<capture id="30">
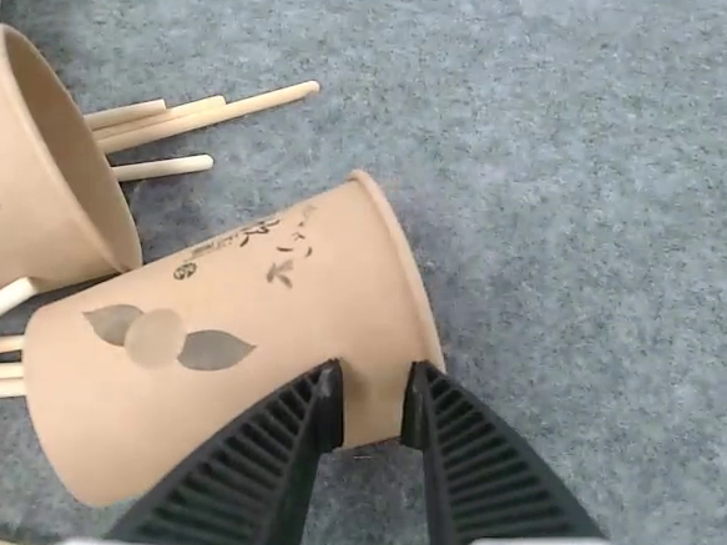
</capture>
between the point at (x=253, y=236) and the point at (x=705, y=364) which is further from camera the point at (x=705, y=364)
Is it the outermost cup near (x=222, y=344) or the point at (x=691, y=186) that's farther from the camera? the point at (x=691, y=186)
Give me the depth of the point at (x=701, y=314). 21.6 cm
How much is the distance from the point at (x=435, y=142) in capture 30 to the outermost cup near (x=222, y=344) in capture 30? 14.3 cm
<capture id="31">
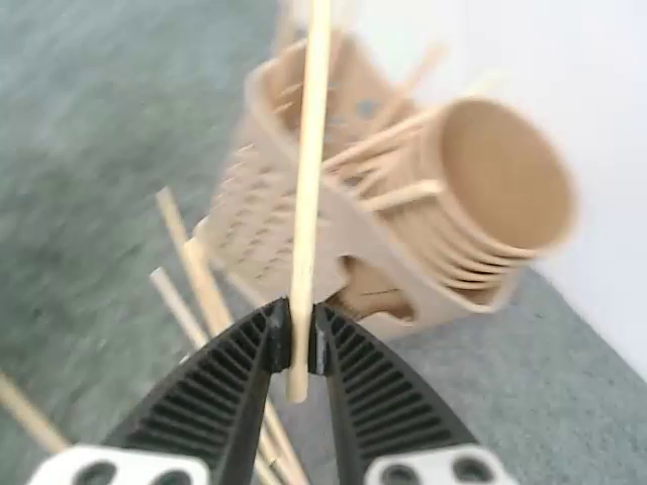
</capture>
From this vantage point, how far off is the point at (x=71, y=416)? 26.5 cm
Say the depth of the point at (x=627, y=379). 45.3 cm
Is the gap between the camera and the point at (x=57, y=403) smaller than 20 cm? no
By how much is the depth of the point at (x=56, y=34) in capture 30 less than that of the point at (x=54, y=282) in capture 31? 3.9 cm
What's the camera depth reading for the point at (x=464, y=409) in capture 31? 36.8 cm
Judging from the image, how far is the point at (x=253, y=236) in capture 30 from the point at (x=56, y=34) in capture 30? 17.9 cm
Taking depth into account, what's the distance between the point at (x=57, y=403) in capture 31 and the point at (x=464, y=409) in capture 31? 28.9 cm
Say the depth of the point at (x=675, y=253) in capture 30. 22.8 cm
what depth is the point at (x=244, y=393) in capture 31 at 9.5 cm
